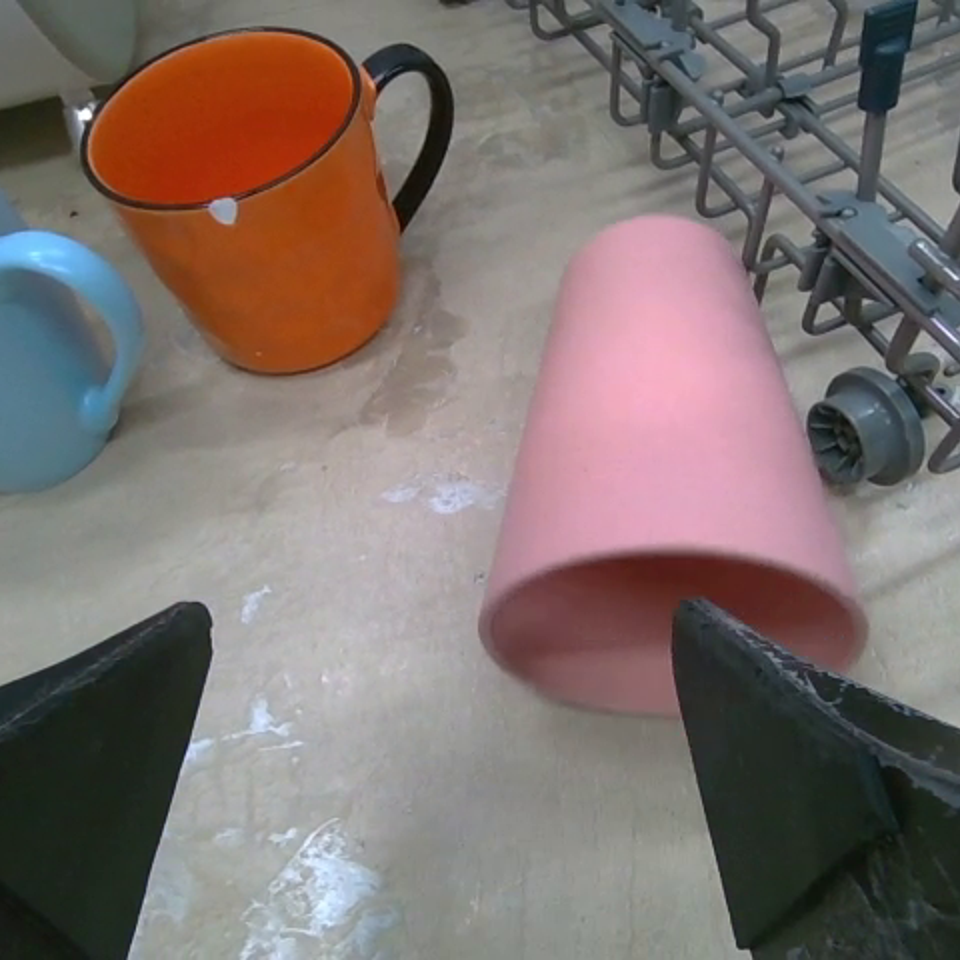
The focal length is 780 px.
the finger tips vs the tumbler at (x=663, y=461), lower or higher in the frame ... Lower.
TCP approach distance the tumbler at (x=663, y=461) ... 3.7 centimetres.
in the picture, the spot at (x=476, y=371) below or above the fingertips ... Above.
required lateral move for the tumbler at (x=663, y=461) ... Right.
